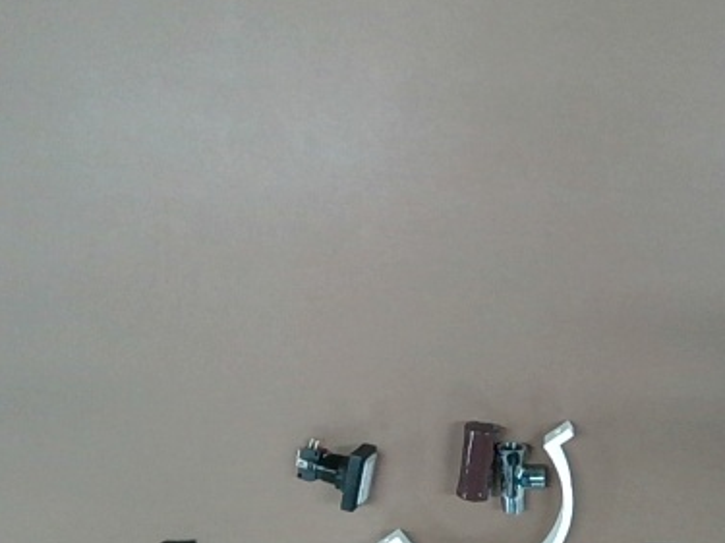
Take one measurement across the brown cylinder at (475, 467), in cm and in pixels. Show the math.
Physical size ≈ 6.5 cm
Opposite edges: (469, 499), (484, 421)
Size in pixels = √((484 - 469)² + (499 - 421)²) = 79 px
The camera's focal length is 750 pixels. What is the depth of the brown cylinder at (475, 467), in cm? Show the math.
Depth = focal length × physical size / size in pixels = 750 × 6.5 / 79 = 61.7 cm
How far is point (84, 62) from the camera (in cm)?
61.5
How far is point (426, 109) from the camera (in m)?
0.61
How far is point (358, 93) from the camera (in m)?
0.61
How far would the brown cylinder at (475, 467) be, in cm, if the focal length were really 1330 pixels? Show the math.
Depth = focal length × physical size / size in pixels = 1330 × 6.5 / 79 = 109.4 cm
